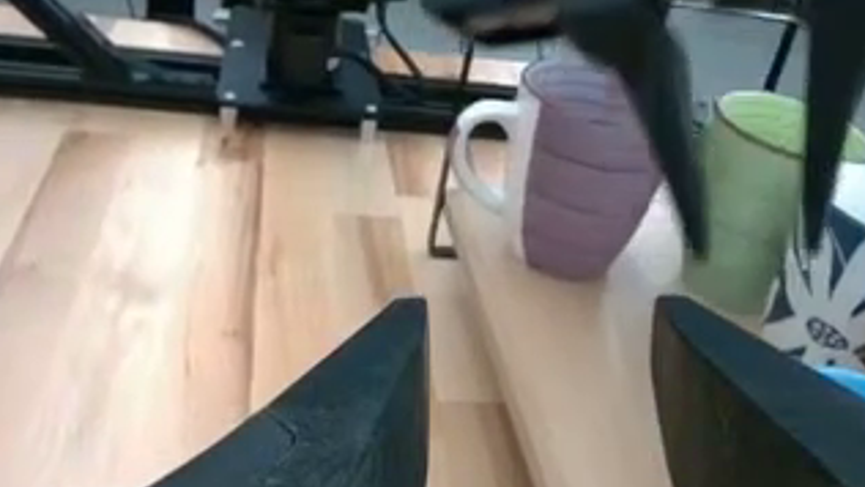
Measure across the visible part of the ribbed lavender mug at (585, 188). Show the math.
Actual size ≈ 9.7 cm
Endpoints: (512, 102), (629, 239)
Size in the image = sqrt((629 - 512)^2 + (239 - 102)^2) = 180 px
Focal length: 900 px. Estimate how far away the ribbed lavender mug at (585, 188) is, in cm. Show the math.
Depth = focal length * actual size / size in the image = 900 * 9.7 / 180 = 48.5 cm
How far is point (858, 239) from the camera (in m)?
0.380
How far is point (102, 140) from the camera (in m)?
0.625
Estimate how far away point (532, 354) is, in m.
0.430
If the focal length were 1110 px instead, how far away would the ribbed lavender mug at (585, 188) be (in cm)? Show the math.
Depth = focal length * actual size / size in the image = 1110 * 9.7 / 180 = 59.8 cm
